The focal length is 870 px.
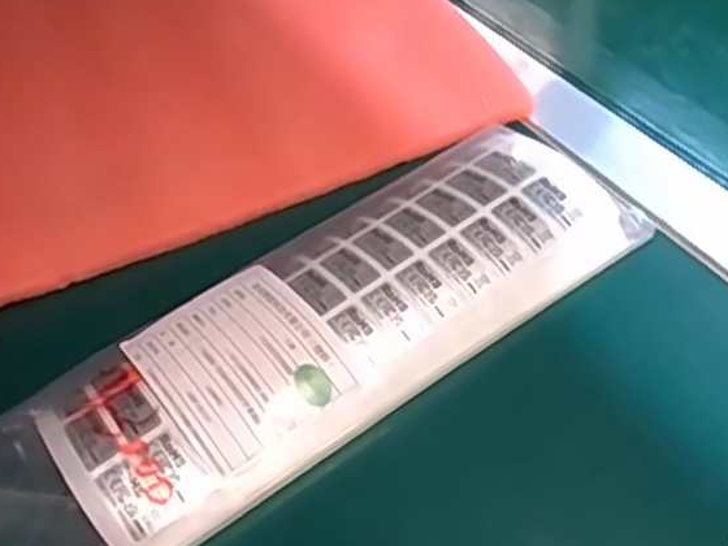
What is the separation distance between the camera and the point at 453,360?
0.380 metres

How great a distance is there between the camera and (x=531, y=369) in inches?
15.53

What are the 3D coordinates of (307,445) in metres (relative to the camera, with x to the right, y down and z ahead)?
(-0.023, 0.071, 0.359)

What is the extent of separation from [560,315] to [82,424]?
0.707ft

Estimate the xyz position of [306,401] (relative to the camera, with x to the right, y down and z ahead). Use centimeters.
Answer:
(-2.4, 5.3, 36.0)

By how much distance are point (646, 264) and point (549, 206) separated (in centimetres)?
5.3

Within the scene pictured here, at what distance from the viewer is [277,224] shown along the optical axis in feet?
1.566

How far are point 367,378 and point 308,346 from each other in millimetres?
28

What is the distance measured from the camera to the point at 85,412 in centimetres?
36.6

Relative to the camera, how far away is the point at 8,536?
0.354 m

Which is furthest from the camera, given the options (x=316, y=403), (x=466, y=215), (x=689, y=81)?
(x=689, y=81)

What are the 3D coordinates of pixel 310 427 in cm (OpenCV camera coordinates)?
(-2.2, 6.4, 35.8)

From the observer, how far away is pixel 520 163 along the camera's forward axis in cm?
43.1

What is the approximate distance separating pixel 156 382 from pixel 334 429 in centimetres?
7.9

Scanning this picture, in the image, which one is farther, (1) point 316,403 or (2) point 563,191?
(2) point 563,191

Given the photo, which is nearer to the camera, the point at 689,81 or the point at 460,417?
the point at 460,417

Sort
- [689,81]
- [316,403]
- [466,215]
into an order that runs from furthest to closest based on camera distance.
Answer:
[689,81]
[466,215]
[316,403]

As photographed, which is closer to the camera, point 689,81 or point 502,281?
point 502,281

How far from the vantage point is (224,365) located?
1.212 feet

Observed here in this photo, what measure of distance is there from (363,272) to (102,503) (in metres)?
0.148

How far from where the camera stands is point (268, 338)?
373 millimetres

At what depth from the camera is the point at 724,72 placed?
50.0cm

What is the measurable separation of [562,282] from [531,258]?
0.061 feet
